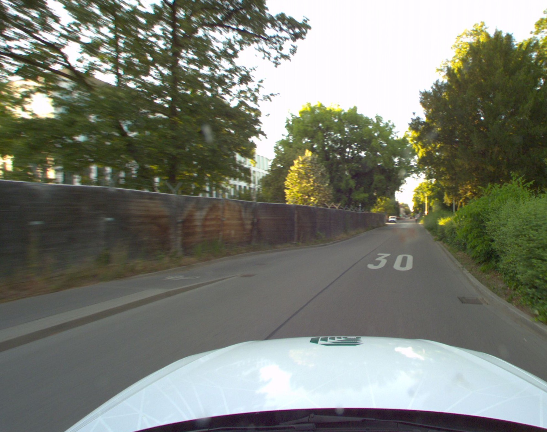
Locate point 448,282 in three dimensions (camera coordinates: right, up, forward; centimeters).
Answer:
(421, -159, 688)

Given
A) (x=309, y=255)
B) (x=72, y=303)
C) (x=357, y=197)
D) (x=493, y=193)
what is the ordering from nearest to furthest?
1. (x=72, y=303)
2. (x=493, y=193)
3. (x=309, y=255)
4. (x=357, y=197)

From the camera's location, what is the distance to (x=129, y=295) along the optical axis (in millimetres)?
6866

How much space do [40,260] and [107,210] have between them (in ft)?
6.24

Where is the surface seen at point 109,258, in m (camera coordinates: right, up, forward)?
(-4.13, -1.09, 9.13)

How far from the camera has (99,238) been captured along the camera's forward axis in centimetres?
900

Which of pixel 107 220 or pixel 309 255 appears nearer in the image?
pixel 107 220

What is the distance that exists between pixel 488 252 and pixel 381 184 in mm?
30986

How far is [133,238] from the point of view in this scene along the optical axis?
9.85 m

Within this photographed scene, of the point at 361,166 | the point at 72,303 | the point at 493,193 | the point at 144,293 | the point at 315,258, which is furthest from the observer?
the point at 361,166

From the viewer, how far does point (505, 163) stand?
41.1 ft

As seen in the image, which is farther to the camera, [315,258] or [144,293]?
[315,258]

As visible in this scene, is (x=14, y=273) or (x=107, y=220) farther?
(x=107, y=220)

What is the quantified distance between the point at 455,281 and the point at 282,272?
469 centimetres

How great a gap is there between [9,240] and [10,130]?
14.2 ft

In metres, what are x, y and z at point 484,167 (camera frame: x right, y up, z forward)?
(10.13, 2.29, 13.47)

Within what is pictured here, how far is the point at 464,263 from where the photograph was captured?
8825 millimetres

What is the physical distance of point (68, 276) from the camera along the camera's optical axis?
8.17m

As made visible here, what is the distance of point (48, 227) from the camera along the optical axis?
7993 millimetres

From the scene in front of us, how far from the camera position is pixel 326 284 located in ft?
23.5

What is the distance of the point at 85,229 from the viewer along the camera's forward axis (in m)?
8.72

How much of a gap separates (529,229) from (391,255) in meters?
7.35

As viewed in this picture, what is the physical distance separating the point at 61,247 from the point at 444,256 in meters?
12.1
